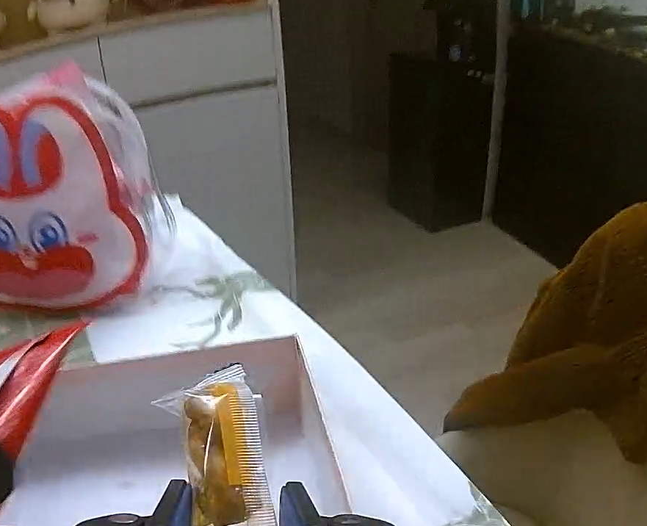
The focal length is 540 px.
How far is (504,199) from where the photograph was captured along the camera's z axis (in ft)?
7.513

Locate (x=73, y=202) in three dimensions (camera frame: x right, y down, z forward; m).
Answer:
(-0.203, -0.056, 0.418)

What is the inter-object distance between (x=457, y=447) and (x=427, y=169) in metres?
1.753

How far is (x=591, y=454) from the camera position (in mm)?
531

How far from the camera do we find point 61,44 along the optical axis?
3.564ft

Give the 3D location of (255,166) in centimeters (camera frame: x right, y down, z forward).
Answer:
(-17.5, -26.0, 144.1)

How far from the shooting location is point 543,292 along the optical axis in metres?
0.617

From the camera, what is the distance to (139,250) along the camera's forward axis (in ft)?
1.470

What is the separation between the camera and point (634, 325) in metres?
0.507

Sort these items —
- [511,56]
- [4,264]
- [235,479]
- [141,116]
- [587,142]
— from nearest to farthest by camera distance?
[235,479], [4,264], [141,116], [587,142], [511,56]

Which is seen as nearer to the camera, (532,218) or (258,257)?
(258,257)

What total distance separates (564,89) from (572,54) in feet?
0.469

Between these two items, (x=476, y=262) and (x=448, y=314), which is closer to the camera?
(x=448, y=314)

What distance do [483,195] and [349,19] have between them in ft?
4.231

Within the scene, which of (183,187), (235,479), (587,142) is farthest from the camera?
(587,142)

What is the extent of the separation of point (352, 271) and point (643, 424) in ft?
5.229

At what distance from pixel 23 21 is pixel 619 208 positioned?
1942 millimetres

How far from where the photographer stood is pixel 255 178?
1453mm

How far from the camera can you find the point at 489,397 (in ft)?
2.045

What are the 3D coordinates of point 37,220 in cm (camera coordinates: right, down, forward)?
(-23.6, -4.4, 41.5)

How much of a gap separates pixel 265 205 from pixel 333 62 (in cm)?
185.9

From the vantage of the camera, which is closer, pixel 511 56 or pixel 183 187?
pixel 183 187

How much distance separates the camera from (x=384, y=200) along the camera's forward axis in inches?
102.06
